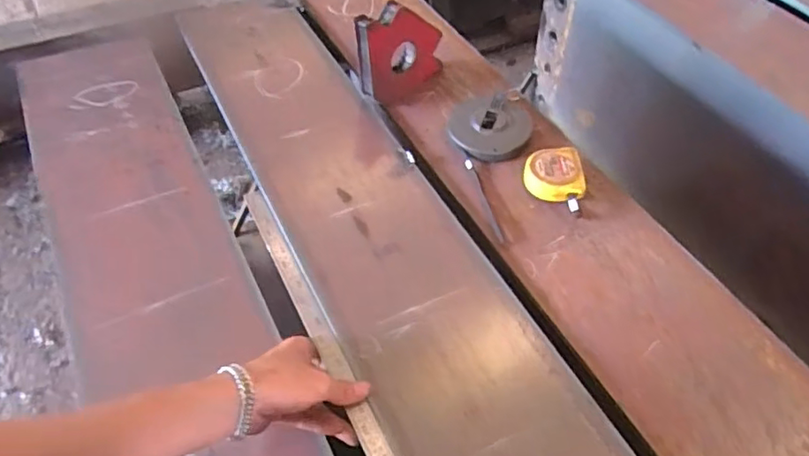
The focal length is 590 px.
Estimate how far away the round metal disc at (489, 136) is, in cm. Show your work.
Opposite edges: (446, 127), (532, 127)
Real span ≈ 11.4 cm
Span in the image = 532 - 446 = 86 px
Depth = focal length × real span / span in the image = 590 × 11.4 / 86 = 78.2 cm
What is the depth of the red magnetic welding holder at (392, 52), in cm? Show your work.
Opposite edges: (392, 0), (392, 103)
Real span ≈ 14.0 cm
Span in the image = 103 - 0 = 103 px
Depth = focal length × real span / span in the image = 590 × 14.0 / 103 = 80.2 cm
